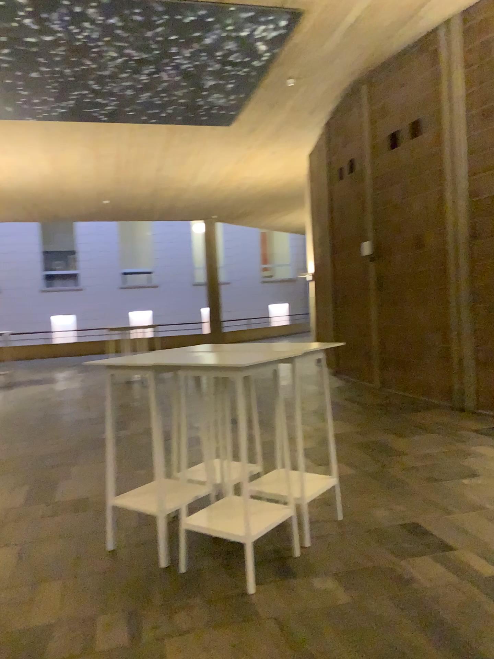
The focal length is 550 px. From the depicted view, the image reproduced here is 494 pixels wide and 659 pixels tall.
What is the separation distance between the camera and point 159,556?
318 centimetres

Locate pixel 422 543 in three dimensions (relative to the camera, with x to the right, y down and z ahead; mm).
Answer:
(1032, 1294, 3205)

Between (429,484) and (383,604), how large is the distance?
1755 millimetres

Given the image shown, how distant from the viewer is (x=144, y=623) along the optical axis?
2.56m

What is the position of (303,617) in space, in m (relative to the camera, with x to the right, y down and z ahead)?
(0.27, 1.37, 2.53)

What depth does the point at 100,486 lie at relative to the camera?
14.6ft

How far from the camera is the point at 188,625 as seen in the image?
2.53 metres

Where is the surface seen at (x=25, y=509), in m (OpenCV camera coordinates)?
(-1.65, 1.41, 4.11)

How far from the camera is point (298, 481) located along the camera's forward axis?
3459 mm

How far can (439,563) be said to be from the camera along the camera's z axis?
2949mm

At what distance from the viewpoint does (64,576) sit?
10.0 ft

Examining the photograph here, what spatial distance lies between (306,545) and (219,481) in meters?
0.73

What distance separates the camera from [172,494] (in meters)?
3.39

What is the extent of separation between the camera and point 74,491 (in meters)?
4.38
